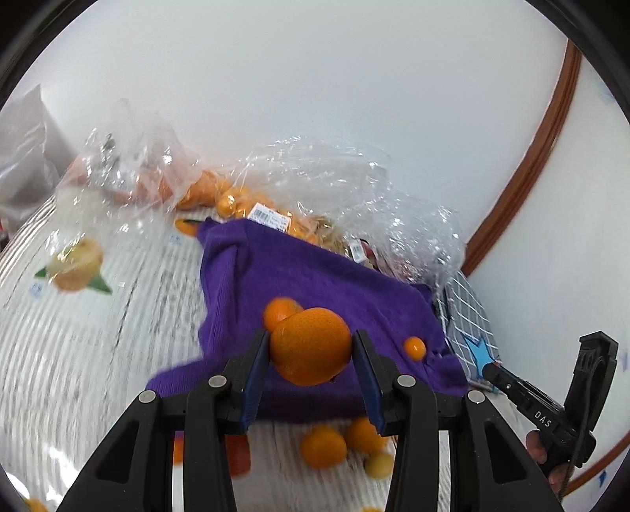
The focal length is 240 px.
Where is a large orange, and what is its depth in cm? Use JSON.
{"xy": [311, 347], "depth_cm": 10.4}
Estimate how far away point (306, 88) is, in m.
0.32
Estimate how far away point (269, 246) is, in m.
0.30
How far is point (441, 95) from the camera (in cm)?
35.8
